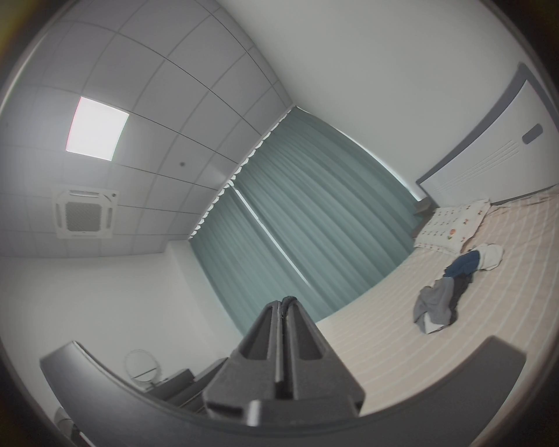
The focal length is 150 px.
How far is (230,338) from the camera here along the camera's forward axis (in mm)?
2119

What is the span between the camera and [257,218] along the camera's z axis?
224.8 centimetres

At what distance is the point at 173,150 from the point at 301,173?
1.670m

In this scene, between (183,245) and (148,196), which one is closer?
(148,196)

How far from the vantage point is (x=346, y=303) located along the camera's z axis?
64.80 inches

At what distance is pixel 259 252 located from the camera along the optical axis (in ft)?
7.224

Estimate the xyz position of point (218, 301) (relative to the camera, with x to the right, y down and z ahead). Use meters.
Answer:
(-1.120, 1.438, 2.502)

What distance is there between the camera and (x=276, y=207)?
2.117 m

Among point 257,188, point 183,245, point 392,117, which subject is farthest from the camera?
point 183,245

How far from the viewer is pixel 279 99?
1831mm

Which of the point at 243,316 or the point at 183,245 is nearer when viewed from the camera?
the point at 243,316

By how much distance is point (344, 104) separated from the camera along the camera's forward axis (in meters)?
1.157

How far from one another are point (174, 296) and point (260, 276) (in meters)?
1.701

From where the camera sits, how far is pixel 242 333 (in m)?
2.255

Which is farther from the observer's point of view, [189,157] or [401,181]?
[189,157]

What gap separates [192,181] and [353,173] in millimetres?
2249

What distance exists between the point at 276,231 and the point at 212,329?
1.941m

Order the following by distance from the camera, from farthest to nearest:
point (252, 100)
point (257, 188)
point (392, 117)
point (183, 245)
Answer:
point (183, 245), point (257, 188), point (252, 100), point (392, 117)

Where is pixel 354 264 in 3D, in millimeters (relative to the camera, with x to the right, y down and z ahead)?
(893, 485, 1645)

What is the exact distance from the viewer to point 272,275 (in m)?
2.094

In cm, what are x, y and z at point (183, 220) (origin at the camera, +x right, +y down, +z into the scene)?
(-176.8, -6.6, 251.0)

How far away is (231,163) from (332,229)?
1851 millimetres

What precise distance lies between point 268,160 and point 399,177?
70.79 inches
